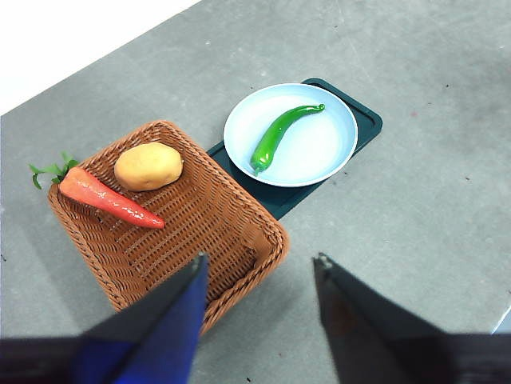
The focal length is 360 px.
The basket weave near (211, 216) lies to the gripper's left.
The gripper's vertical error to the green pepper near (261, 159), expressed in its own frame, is 0.067 m down.
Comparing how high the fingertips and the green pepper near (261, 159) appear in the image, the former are lower.
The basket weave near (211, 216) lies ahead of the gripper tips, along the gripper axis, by 0.341 m.
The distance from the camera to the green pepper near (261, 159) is 0.525 m.
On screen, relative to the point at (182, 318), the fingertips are higher.
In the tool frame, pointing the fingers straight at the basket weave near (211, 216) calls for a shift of 0.068 m to the left and 0.134 m down.
